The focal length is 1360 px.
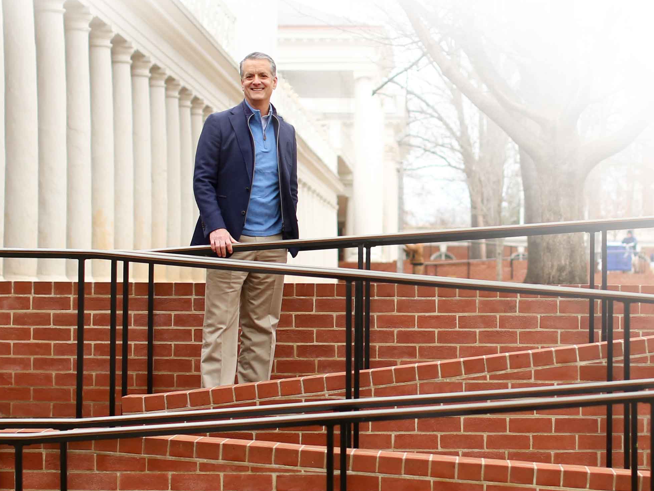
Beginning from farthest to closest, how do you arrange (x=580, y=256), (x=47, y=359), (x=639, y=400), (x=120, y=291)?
1. (x=580, y=256)
2. (x=120, y=291)
3. (x=47, y=359)
4. (x=639, y=400)

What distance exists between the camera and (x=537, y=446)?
22.0 feet

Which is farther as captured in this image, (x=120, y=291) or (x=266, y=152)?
(x=120, y=291)

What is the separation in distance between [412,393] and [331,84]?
4825 centimetres

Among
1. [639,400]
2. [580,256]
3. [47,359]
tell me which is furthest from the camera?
[580,256]

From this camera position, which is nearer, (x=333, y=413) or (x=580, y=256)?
(x=333, y=413)

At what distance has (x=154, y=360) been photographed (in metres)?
7.97

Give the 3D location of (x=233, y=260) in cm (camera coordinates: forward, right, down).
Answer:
(645, -44, 7)

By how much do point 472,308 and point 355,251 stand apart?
119ft

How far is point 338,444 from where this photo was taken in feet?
21.6

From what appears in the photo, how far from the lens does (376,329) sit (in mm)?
7901

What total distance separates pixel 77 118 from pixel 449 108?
3011cm

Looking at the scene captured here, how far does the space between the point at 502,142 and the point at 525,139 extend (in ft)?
67.6

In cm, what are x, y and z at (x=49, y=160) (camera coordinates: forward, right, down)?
(1456, -289, -88)

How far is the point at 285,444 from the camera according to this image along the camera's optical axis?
590 cm

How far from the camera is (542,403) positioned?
16.6 feet

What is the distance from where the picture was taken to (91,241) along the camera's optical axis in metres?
16.4

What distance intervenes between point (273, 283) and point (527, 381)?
56.3 inches

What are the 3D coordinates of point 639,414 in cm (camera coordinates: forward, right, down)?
(659, 154, 83)

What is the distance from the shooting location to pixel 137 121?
1884 centimetres

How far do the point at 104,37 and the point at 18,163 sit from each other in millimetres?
3309

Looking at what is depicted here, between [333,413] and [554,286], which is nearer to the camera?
[333,413]

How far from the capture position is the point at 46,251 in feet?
21.5
